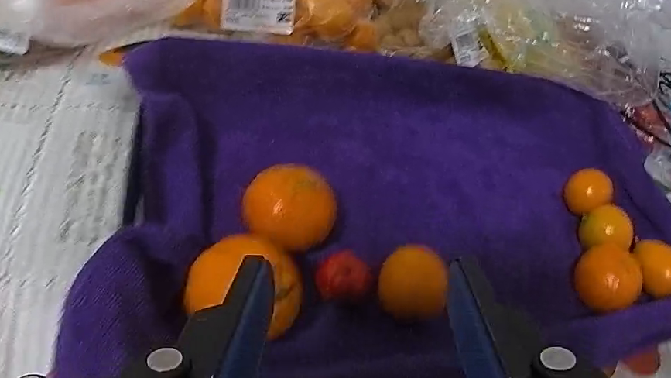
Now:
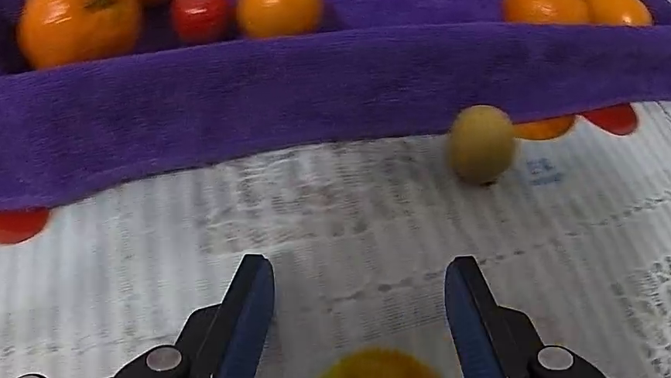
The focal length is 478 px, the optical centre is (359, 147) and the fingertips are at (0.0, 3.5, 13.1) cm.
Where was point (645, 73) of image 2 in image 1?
out of view
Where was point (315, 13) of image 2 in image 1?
[442, 297]
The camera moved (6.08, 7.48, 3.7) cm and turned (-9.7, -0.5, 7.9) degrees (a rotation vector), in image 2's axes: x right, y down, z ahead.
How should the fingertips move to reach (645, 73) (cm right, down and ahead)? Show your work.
In image 1: out of view, so can't triangulate
Estimated depth: about 19.3 cm
Right of the camera: about 13.4 cm
Down from the camera: about -3.4 cm
From the fingertips = (right, down, depth) - fingertips = (13.4, -3.4, 19.3) - (0.0, 3.5, 13.1) = (13.4, -6.9, 6.2) cm
Between the fingers? no
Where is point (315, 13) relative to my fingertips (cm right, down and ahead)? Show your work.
In image 1: (442, 297)
Lens distortion: small
Without the rotation = (442, 297) rotated by (9.7, 0.5, -7.9) degrees = (457, 200)
Shift in y = 200 - 13 = 187 px
Pixels from centre = 200 - 147 = 53 px
Depth = (focal length * move down - pixels from centre * move ahead) / shift = (478 * 7.48 - 53 * 3.7) / 187 = (3575.44 - 196.1) / 187 = 3379.34 / 187 = 18.1 cm
Right of the camera = (x - centre x) * depth / focal length = (315 - 359) * 18.1 / 478 = -1.7 cm
Down from the camera = (y - centre y) * depth / focal length = (13 - 147) * 18.1 / 478 = -5.1 cm
From the fingertips = (right, down, depth) - fingertips = (-1.7, -5.1, 18.1) - (0.0, 3.5, 13.1) = (-1.7, -8.6, 5.0) cm
Between the fingers? no
